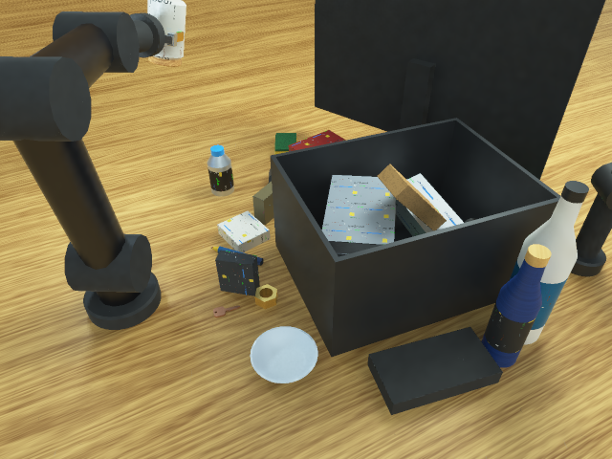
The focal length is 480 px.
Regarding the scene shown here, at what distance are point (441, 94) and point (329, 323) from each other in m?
0.611

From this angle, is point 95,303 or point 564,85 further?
point 564,85

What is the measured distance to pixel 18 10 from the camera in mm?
2329

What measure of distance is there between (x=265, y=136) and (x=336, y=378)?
803 mm

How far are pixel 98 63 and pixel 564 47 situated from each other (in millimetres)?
806

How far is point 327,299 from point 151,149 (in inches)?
31.83

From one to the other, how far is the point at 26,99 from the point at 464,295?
2.333ft

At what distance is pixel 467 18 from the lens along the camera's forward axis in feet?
3.158

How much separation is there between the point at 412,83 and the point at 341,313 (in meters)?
0.598

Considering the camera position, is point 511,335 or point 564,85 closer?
point 511,335

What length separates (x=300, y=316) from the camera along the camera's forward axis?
0.875 meters

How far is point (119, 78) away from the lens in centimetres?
169.8

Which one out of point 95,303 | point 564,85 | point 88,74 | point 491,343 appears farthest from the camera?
point 564,85

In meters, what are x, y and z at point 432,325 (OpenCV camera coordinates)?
(0.225, 0.170, 0.856)

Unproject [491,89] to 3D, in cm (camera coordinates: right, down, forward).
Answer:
(38.6, -29.2, 100.6)

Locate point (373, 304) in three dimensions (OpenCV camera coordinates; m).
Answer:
(0.106, 0.118, 0.759)

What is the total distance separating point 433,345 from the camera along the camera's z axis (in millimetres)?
786

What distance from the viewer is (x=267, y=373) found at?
77.5 cm

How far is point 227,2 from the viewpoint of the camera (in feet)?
7.914

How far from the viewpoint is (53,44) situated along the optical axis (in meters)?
0.681

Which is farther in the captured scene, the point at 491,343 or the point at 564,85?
the point at 564,85

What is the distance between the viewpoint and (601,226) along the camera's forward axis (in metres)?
0.880

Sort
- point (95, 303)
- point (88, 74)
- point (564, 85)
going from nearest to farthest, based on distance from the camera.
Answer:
point (88, 74), point (95, 303), point (564, 85)
